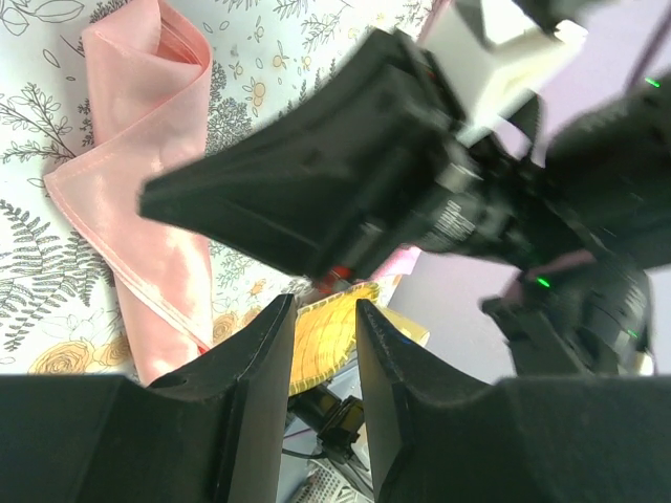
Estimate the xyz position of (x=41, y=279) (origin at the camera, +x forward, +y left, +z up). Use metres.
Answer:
(0.227, 0.160, -0.013)

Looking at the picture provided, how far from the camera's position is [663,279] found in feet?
2.116

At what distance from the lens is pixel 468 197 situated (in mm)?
174

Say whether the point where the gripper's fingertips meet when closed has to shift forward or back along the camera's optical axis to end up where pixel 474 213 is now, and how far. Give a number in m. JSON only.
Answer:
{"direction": "forward", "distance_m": 0.031}

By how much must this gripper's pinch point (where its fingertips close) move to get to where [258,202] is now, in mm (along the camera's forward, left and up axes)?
(24, 28, 40)

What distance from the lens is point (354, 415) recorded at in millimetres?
589

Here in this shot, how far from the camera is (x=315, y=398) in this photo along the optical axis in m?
0.621

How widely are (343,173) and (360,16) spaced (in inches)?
9.77

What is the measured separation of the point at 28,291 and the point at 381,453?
0.231 m

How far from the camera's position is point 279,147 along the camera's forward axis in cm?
15.9

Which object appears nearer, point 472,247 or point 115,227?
point 472,247

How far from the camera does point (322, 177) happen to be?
15.8 centimetres

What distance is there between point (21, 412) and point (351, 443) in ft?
1.923

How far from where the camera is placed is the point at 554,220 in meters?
0.192

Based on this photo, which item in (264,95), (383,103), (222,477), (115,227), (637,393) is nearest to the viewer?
(637,393)

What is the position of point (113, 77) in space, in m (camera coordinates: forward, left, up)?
(0.182, 0.095, 0.080)

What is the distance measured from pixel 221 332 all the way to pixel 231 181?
26.1cm

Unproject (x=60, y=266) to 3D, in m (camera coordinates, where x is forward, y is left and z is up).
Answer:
(0.232, 0.152, -0.006)

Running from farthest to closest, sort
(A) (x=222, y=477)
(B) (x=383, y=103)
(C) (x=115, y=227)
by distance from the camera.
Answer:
(C) (x=115, y=227), (B) (x=383, y=103), (A) (x=222, y=477)

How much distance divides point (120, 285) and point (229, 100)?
0.456 ft

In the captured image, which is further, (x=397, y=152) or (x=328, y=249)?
(x=328, y=249)

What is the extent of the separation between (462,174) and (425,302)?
0.721m

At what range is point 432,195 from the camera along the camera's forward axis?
0.503ft

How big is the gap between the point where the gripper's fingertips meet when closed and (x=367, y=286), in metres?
0.429

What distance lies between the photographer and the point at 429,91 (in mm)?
145

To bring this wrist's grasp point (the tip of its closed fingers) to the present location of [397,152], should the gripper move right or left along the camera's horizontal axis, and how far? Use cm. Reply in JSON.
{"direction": "right", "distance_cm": 2.7}
